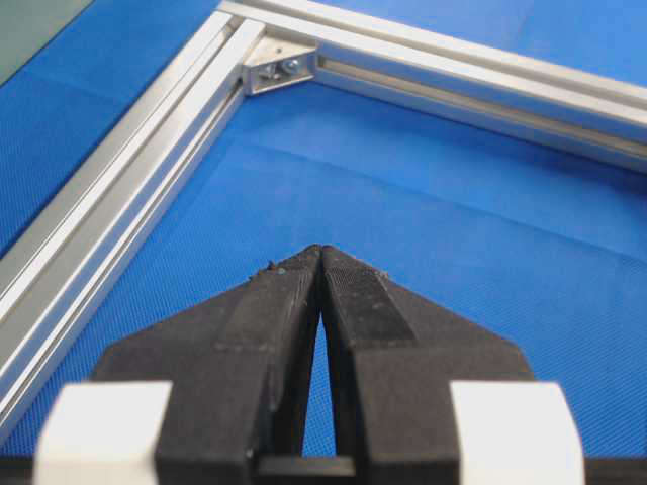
How far back from the lens is the point at [238, 158]? 31.6 centimeters
farther from camera: the point at [245, 123] or the point at [431, 412]? The point at [245, 123]
What's the z-distance of the point at [161, 121] from the camera? 31.1 centimeters
Where along the depth axis is the point at [586, 119], counting from the camera? 30.7 centimeters
Q: distance between the point at [238, 158] and the point at [245, 123]? 2.6 centimeters
distance from camera to the point at [103, 314]? 25.9 centimeters
